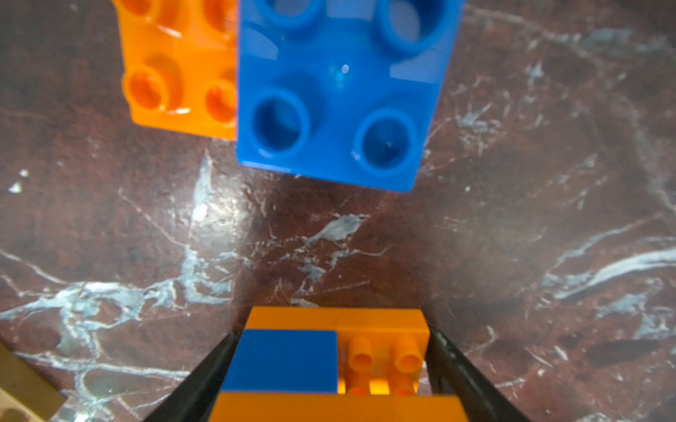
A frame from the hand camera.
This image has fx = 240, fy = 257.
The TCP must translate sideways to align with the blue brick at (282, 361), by 0.6 inches left.
